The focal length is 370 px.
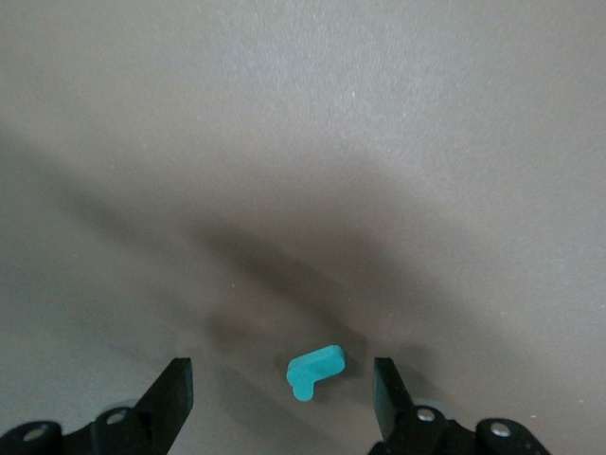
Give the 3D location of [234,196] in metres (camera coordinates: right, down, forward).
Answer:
(-0.028, -0.014, 0.144)

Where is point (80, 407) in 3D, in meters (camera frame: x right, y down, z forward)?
(-0.104, 0.081, 0.168)

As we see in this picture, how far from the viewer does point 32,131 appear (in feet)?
0.462

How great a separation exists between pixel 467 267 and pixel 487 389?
2.24 inches

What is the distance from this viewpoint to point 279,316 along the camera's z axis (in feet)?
0.505

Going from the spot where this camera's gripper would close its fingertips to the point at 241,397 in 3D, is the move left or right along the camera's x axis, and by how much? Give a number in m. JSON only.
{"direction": "left", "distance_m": 0.018}

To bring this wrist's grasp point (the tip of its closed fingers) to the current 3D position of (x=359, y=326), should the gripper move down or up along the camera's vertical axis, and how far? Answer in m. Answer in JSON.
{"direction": "up", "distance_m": 0.023}

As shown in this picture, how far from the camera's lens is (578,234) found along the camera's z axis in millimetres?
142

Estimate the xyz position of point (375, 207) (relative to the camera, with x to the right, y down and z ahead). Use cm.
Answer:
(2.7, -1.0, 14.2)

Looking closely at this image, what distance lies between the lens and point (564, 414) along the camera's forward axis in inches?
6.26

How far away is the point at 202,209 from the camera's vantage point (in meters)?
0.145

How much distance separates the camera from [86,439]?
4.14 inches

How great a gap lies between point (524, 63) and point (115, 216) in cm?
16.5

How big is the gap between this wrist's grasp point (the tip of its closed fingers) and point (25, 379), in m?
0.117

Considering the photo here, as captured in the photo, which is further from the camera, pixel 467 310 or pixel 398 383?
pixel 467 310

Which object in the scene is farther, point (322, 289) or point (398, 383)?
point (322, 289)

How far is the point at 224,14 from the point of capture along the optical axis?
0.130 metres

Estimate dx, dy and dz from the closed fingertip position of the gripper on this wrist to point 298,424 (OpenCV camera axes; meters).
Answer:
(0.007, 0.025, 0.001)

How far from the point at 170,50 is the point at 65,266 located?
0.098 m

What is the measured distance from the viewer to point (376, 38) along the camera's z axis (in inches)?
5.09

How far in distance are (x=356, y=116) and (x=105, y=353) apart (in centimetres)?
14.6

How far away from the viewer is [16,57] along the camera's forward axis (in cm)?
13.5

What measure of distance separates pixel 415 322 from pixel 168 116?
0.128 m

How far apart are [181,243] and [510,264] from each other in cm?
13.3
